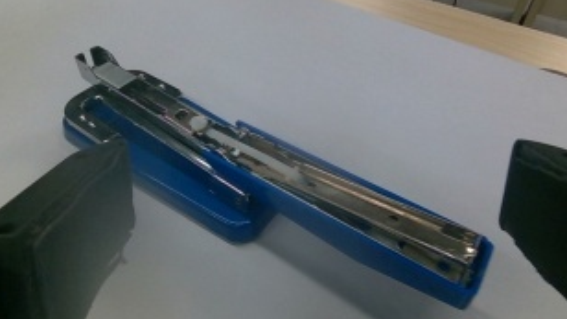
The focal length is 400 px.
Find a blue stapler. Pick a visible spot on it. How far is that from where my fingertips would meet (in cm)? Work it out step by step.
Where the fingertips would meet: pixel (310, 151), depth ≈ 11.2 cm
Blue stapler: pixel (227, 172), depth ≈ 16.9 cm
Ahead = object depth − fingertip depth = 16.9 − 11.2 = 5.7 cm
Right of the fingertips ≈ -3.1 cm
Down from the fingertips ≈ 1.2 cm
Distance = √(ahead² + right² + down²) = √(5.7² + (-3.1)² + 1.2²) = 6.6 cm
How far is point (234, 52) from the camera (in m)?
0.28
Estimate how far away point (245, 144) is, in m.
0.17
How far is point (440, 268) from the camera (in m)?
0.13
